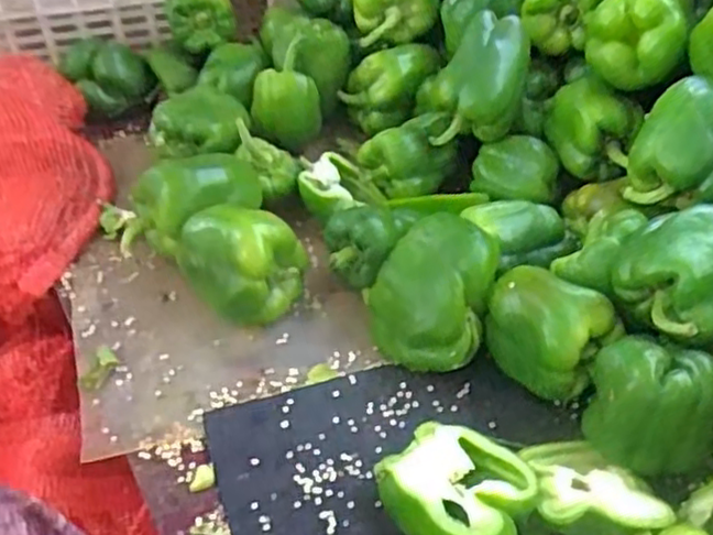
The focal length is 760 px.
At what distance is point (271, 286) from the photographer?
0.626 metres

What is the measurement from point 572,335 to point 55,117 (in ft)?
2.091

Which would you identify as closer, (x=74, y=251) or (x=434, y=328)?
(x=434, y=328)

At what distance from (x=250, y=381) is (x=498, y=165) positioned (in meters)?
0.315

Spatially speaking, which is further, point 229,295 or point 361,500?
point 229,295

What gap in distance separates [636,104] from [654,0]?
88 millimetres

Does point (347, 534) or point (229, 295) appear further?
point (229, 295)

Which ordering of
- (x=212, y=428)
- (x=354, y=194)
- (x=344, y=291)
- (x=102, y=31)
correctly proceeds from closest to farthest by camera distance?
(x=212, y=428), (x=344, y=291), (x=354, y=194), (x=102, y=31)

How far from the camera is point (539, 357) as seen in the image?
55.5 cm

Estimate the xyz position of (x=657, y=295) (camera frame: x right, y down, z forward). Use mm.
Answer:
(218, 20, 529)

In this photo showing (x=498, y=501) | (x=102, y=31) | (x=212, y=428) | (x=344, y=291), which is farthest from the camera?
(x=102, y=31)

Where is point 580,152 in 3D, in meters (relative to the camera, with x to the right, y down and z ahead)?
(0.209, -0.108, 0.695)

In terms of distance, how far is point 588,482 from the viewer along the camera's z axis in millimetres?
491

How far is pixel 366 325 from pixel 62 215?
0.329 metres

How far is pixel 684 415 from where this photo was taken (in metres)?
0.490

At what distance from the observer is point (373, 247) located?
645 millimetres

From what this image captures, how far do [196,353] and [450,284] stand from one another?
0.218 metres

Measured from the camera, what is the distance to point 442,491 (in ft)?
1.555

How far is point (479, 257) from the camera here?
0.589 m

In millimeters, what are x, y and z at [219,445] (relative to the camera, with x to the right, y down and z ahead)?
(-99, 130, 562)

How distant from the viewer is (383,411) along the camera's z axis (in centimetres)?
58.6

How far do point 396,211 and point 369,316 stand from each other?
108 mm

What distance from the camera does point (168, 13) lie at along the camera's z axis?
0.935 meters
